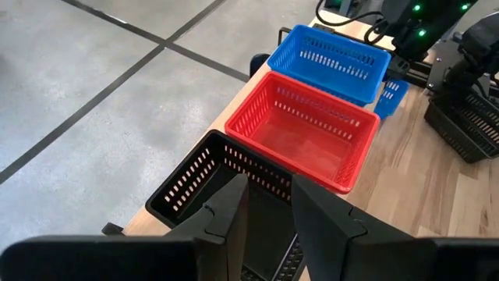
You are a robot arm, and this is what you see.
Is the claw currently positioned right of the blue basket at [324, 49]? No.
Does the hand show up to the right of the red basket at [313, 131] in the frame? No.
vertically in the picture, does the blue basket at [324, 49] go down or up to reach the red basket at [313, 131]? Down.
